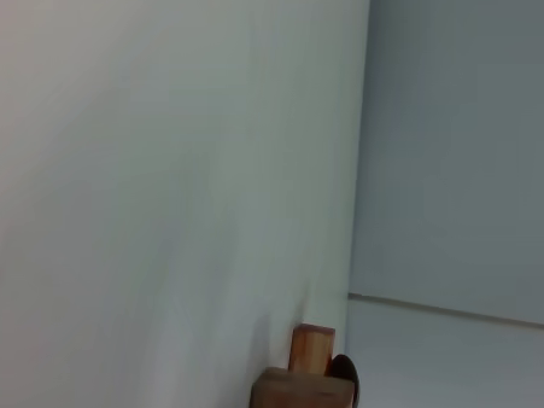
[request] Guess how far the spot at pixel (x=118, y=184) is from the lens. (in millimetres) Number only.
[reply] 103
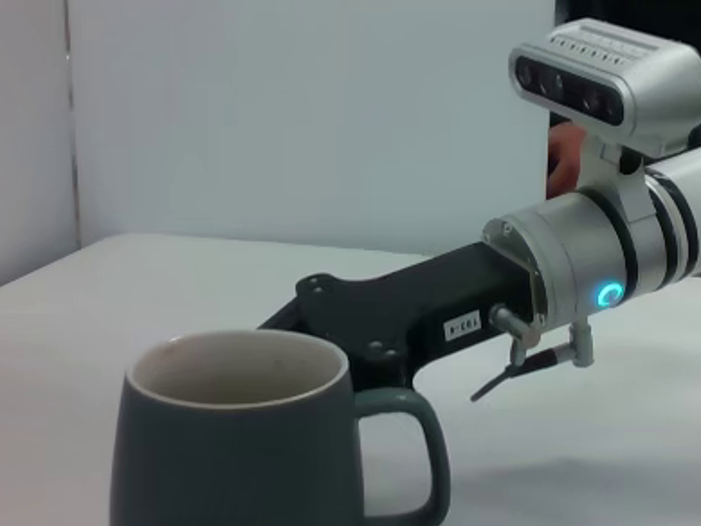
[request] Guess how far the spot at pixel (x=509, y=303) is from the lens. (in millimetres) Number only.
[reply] 472
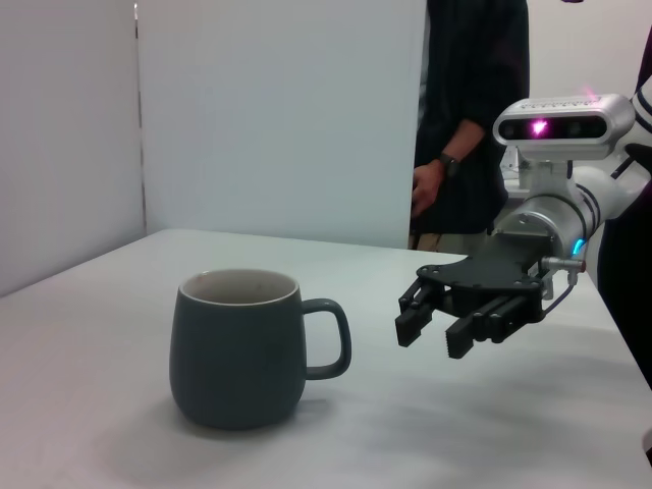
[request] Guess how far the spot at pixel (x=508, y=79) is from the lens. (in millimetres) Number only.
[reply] 1126
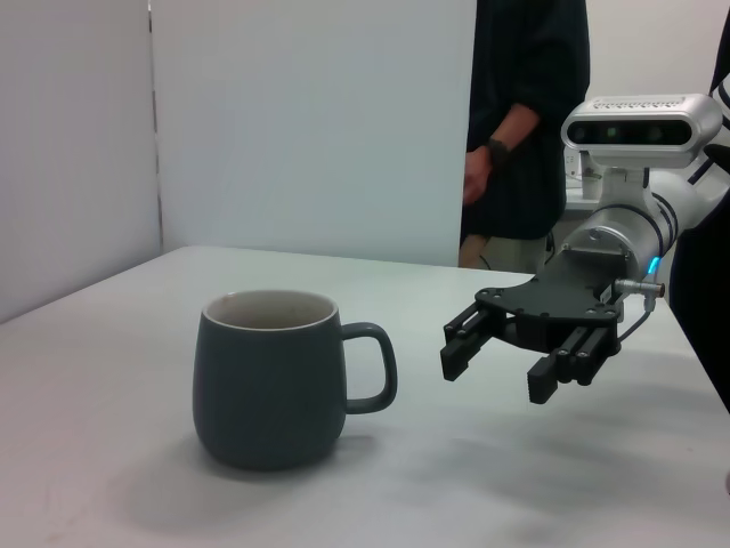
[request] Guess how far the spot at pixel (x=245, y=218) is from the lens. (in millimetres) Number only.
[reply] 943
